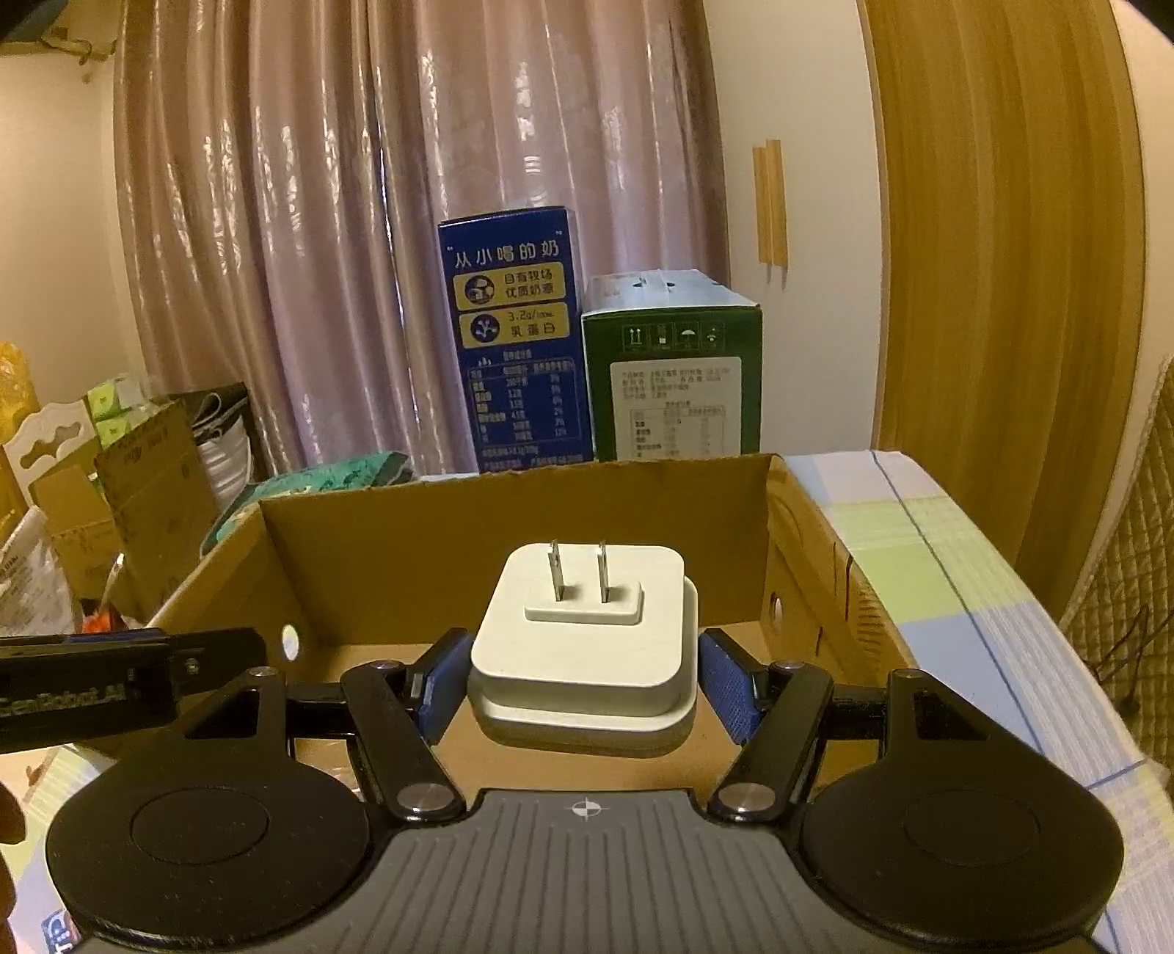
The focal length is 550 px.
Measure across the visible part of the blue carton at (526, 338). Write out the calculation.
Physical size ~ 8.8 cm
Edge pixels: (456, 348), (581, 331)
Apparent size = sqrt((581 - 456)**2 + (348 - 331)**2) = 126 px
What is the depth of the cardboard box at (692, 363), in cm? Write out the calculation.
Physical size ~ 12.1 cm
Edge pixels: (587, 366), (761, 362)
Apparent size = sqrt((761 - 587)**2 + (366 - 362)**2) = 174 px
Depth = focal length * physical size / apparent size = 550 * 12.1 / 174 = 38.2 cm
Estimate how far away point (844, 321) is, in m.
0.605
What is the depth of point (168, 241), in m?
1.173
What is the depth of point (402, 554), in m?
0.328
